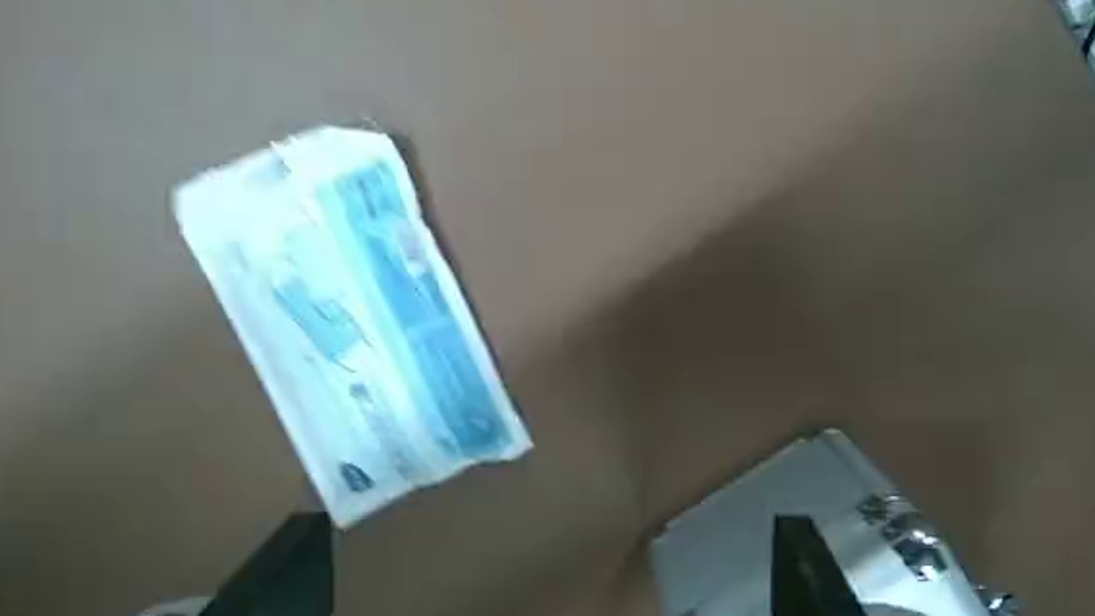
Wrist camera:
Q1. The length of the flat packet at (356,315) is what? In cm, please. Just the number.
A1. 24.4

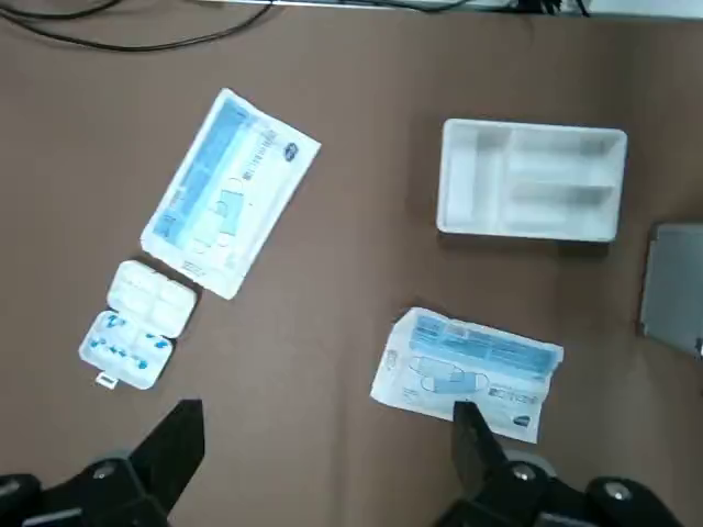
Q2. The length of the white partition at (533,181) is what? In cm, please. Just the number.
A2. 24.0

